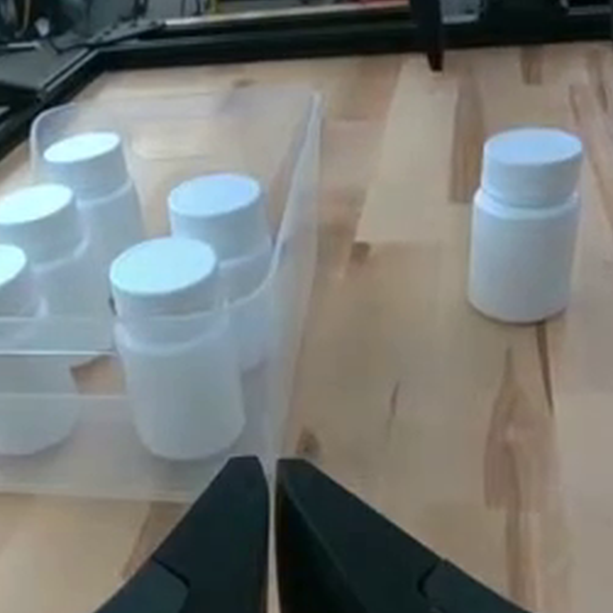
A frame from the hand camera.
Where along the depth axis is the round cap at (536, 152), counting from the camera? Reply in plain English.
I'd estimate 11.6 inches.
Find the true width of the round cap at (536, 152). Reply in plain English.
About 1.3 inches across.
